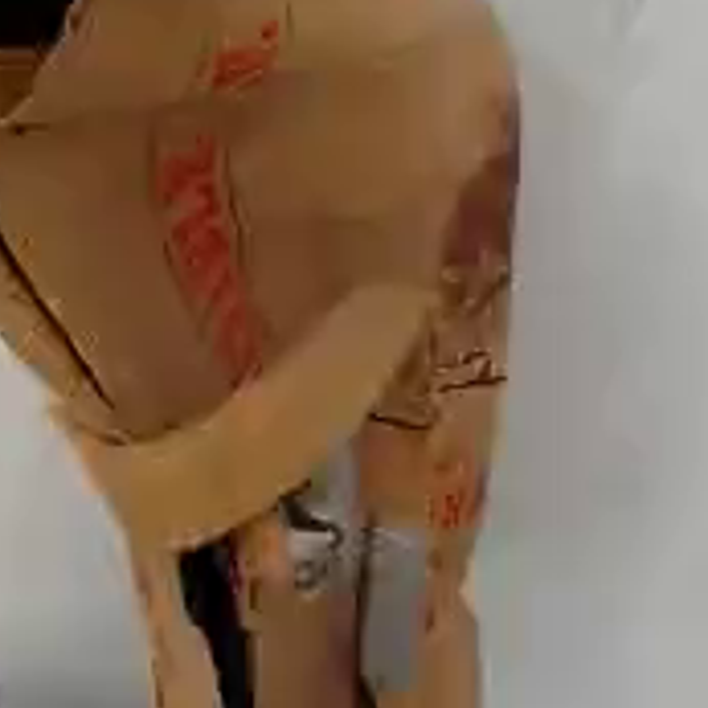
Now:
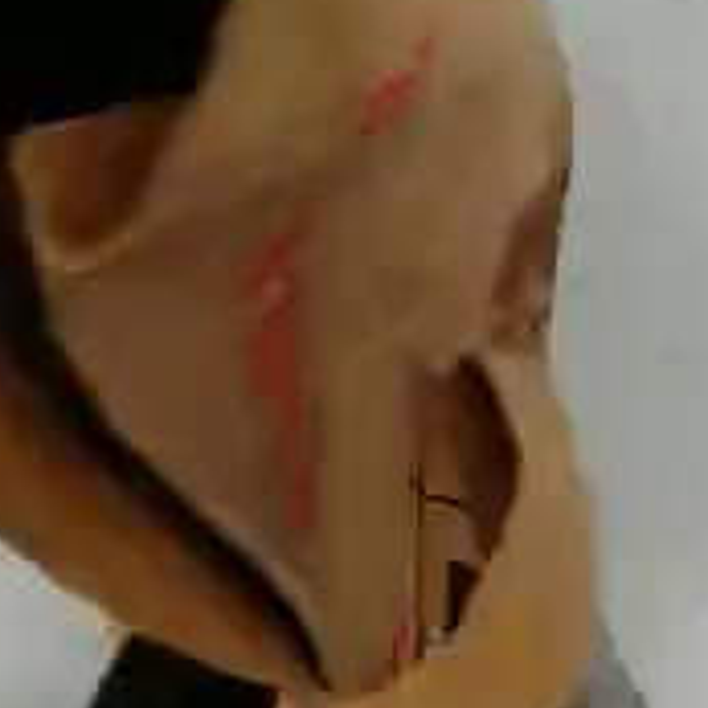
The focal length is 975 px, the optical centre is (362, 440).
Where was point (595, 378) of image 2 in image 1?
[556, 354]
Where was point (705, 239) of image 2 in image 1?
[647, 230]
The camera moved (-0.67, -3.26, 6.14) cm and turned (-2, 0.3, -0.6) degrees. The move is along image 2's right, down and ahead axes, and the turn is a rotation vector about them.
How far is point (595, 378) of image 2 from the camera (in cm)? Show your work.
In image 1: (556, 354)
Lens distortion: small
Corrected for the turn = (556, 354) rotated by (2, -0.3, 0.6) degrees = (552, 322)
Disparity in y = 322 - 378 = -56 px
Pixels from centre = 322 - 440 = -118 px
Depth = (focal length · move down - pixels from centre · move ahead) / disparity = (975 · (-3.26) - (-118) · 6.14) / (-56) = (-3178.5 - (-724.52)) / (-56) = -2453.98 / (-56) = 43.8 cm
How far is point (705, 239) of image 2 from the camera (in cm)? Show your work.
In image 1: (647, 230)
Lens distortion: small
Corrected for the turn = (647, 230) rotated by (2, -0.3, 0.6) degrees = (646, 197)
Disparity in x = 646 - 705 = -59 px
Pixels from centre = 646 - 362 = 284 px
Depth = (focal length · move right - pixels from centre · move ahead) / disparity = (975 · (-0.67) - 284 · 6.14) / (-59) = (-653.25 - 1743.76) / (-59) = -2397.01 / (-59) = 40.6 cm
